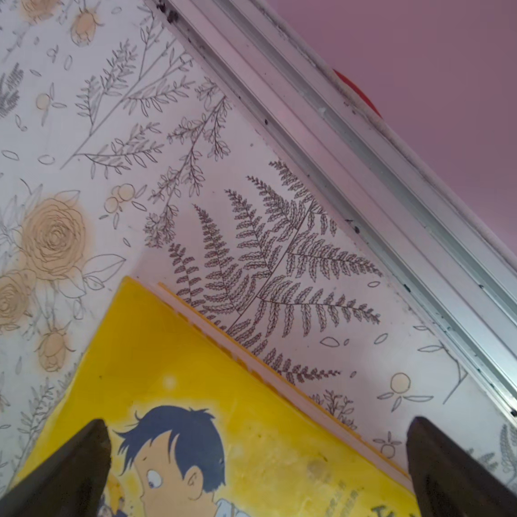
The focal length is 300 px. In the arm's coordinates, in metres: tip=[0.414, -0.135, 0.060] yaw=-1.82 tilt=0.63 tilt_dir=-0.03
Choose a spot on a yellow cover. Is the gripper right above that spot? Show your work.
Yellow cover: pixel (297, 490)
Going straight down, the gripper lands at: (270, 413)
Gap right in the image ≈ 0.010 m
Gap up in the image ≈ -0.027 m
Image right, in the arm's axes = (cos(yaw), sin(yaw)) = (cos(-1.82), sin(-1.82)) = (-0.247, -0.969)
Image up, in the arm's axes = (-sin(yaw), cos(yaw)) = (0.969, -0.247)
Move = gap right * image right + gap up * image up = 0.010 * (-0.247, -0.969) + (-0.027) * (0.969, -0.247) = (-0.029, -0.003) m
Target = tip + move = (0.414, -0.135) + (-0.029, -0.003) = (0.385, -0.138) m
Length of the move = sqrt((-0.029)^2 + (-0.003)^2) = 0.029 m
Lined up (within 0.02 m)? 0.029 >= 0.02, so no
